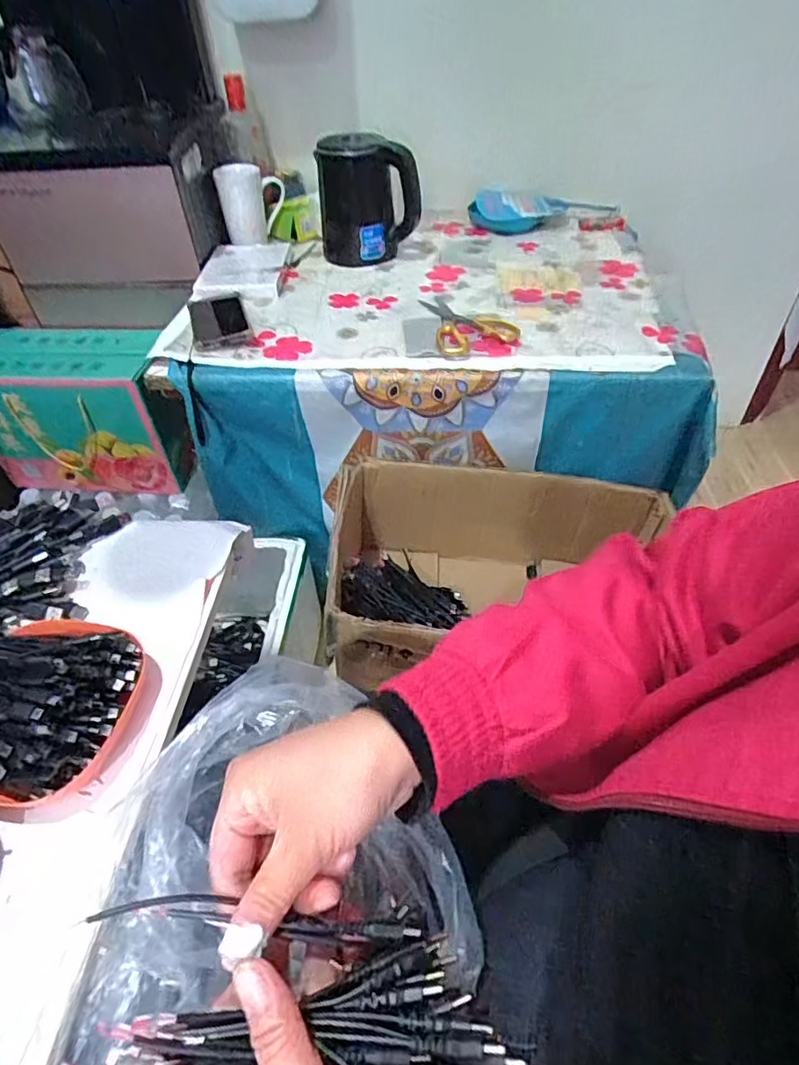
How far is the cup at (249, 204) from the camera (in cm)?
101.1
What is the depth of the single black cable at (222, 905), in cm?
27.0
